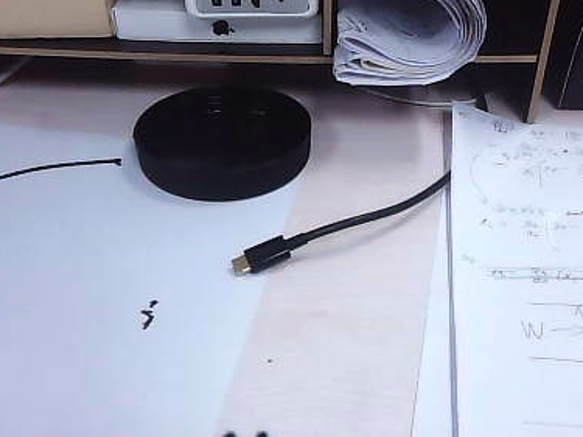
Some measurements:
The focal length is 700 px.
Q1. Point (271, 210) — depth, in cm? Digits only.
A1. 36.3

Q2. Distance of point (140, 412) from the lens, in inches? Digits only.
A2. 10.6

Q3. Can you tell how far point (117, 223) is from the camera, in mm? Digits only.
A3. 358

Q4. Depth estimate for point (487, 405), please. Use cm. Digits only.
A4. 26.5

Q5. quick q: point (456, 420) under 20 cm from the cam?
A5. no

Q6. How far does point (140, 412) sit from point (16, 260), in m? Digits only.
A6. 0.112

